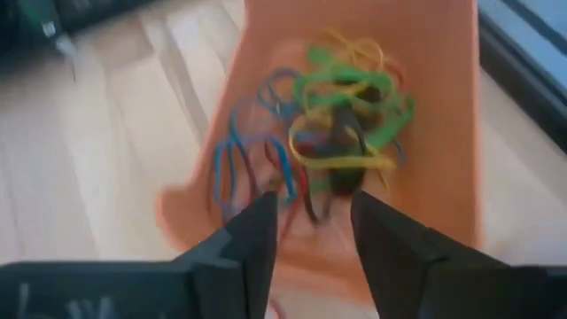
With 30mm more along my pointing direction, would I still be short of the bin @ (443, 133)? Yes.
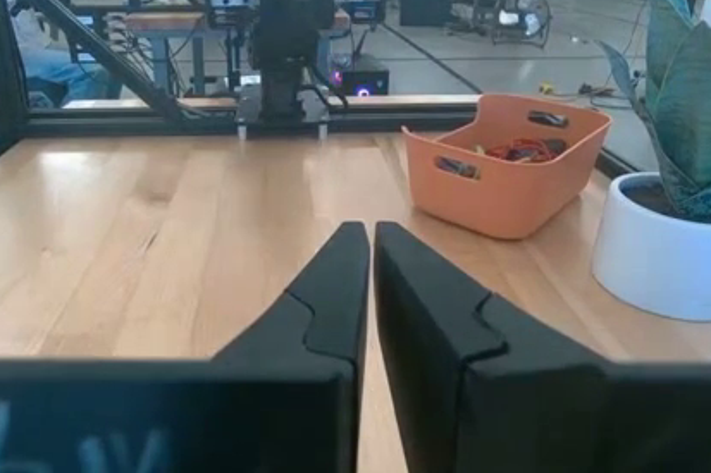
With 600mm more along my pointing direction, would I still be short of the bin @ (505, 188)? No.
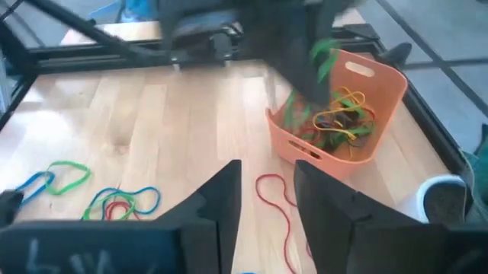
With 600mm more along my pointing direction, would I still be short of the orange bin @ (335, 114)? No.
